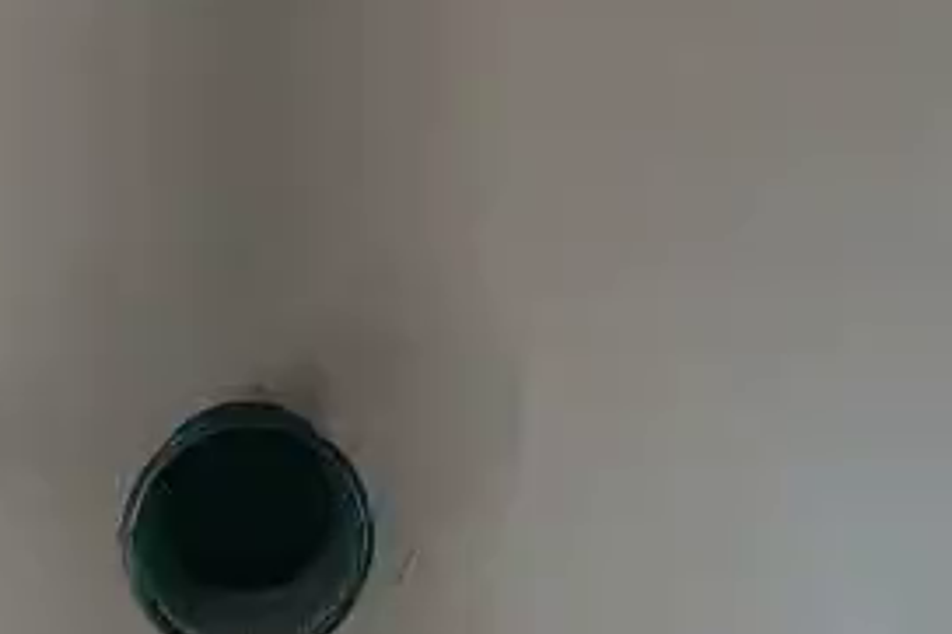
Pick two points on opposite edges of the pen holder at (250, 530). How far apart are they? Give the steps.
True size ≈ 9.5 cm
Opposite edges: (159, 450), (335, 626)
Size in pixels = √((335 - 159)² + (626 - 450)²) = 249 px
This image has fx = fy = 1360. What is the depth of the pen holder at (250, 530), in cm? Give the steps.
Depth = focal length × true size / size in pixels = 1360 × 9.5 / 249 = 51.9 cm
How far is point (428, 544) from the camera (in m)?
0.581
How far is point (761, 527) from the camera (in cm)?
58.8
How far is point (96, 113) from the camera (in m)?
0.582
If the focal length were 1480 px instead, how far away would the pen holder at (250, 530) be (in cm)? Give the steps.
Depth = focal length × true size / size in pixels = 1480 × 9.5 / 249 = 56.5 cm
